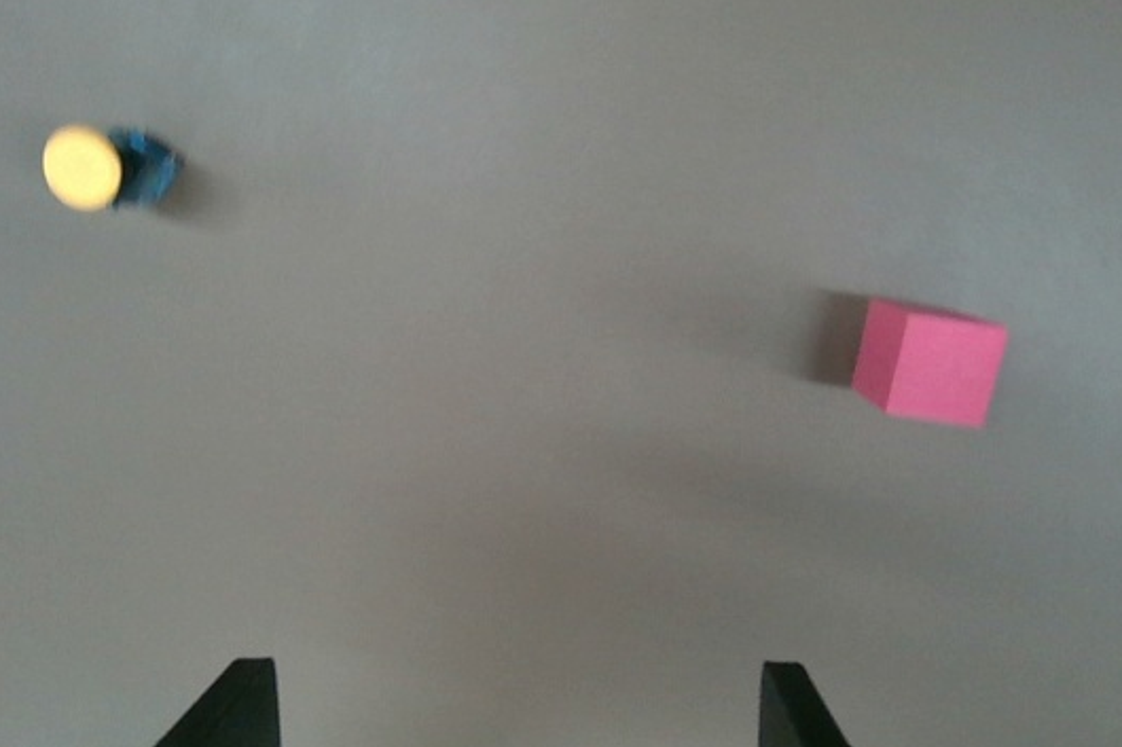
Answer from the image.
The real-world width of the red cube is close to 0.077 m.
